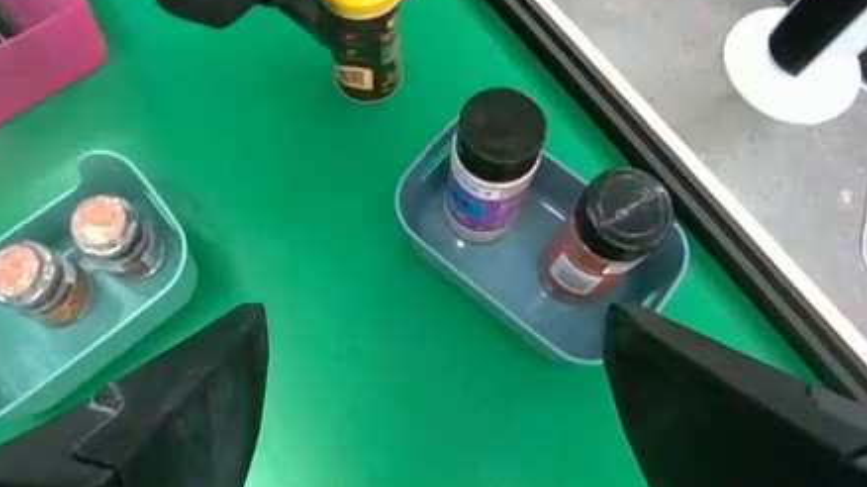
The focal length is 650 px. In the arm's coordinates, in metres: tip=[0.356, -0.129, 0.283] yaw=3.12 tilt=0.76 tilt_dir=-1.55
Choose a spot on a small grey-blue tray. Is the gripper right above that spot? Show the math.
Small grey-blue tray: pixel (493, 268)
Spot straight below the gripper: (432, 452)
Offset right in the image ~ 0.042 m
Offset up in the image ~ 0.112 m
Image right, in the arm's axes = (cos(yaw), sin(yaw)) = (cos(3.12), sin(3.12)) = (-1.000, 0.022)
Image up, in the arm's axes = (-sin(yaw), cos(yaw)) = (-0.022, -1.000)
Move = offset right * image right + offset up * image up = 0.042 * (-1.000, 0.022) + 0.112 * (-0.022, -1.000) = (-0.044, -0.111) m
Goal = tip + move = (0.356, -0.129) + (-0.044, -0.111) = (0.312, -0.240) m
Distance to move = sqrt((-0.044)**2 + (-0.111)**2) = 0.119 m
Lined up (within 0.02 m)? 0.119 >= 0.02, so no
